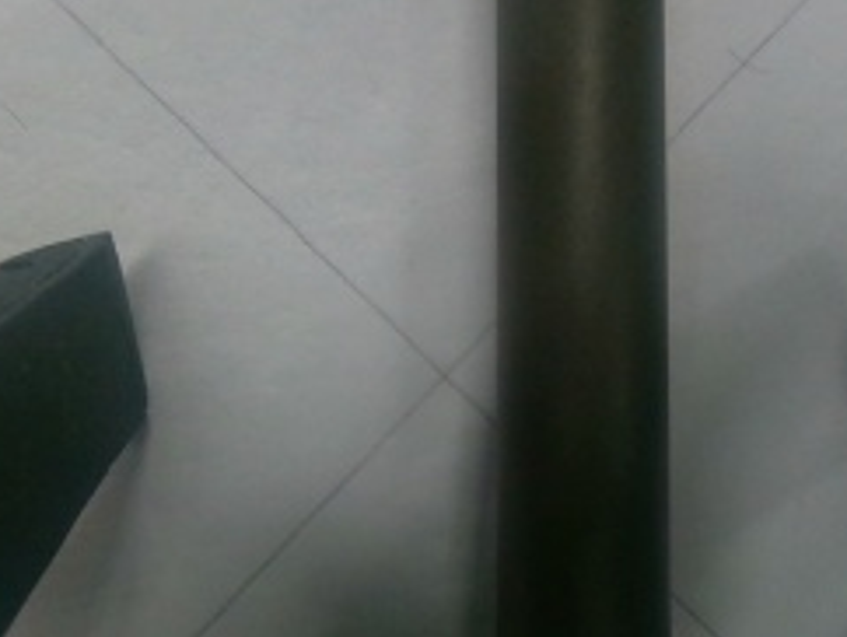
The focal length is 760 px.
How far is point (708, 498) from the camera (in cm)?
9.7
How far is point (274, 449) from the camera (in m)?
0.095
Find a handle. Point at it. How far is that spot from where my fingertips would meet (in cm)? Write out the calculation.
Where the fingertips would meet: at (499, 299), depth ≈ 10.8 cm
Handle: at (579, 348), depth ≈ 7.9 cm
Ahead = object depth - fingertip depth = 7.9 - 10.8 = -2.9 cm
Right of the fingertips ≈ 0.7 cm
Down from the fingertips ≈ 0.6 cm
Total distance = sqrt(ahead^2 + right^2 + down^2) = sqrt((-2.9)^2 + 0.7^2 + 0.6^2) = 3.0 cm
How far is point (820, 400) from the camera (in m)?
0.097
